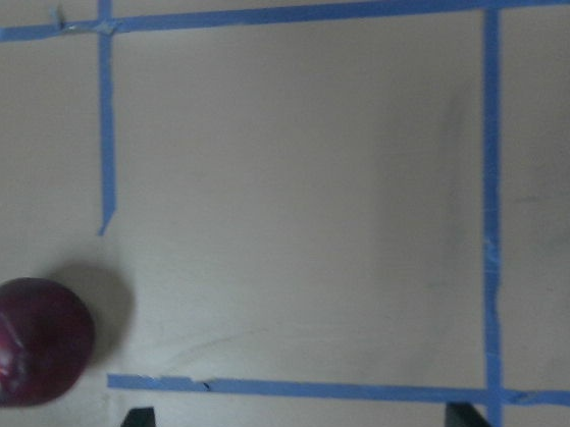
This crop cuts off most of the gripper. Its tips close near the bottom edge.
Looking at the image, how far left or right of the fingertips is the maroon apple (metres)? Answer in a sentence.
Compared with the fingertips, the maroon apple sits off to the side by 0.146 metres to the left.
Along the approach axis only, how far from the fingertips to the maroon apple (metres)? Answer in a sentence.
Depth-wise, along the approach, the maroon apple lies in front of the fingers by 0.100 metres.
